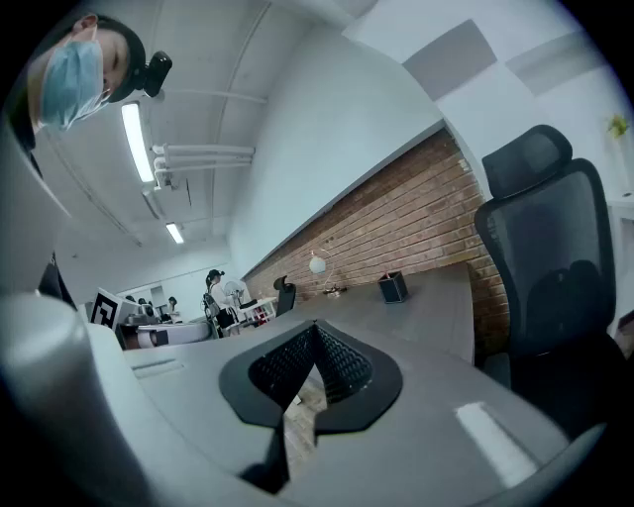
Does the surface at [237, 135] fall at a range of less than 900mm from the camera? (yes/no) No.
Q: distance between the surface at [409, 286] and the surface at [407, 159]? 701mm.
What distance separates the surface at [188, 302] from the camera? 3458mm.
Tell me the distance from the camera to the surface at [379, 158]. 699mm.
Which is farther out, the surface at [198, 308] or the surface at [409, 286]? The surface at [198, 308].
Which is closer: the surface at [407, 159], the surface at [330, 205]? The surface at [407, 159].
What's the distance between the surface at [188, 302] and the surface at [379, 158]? 5374mm.
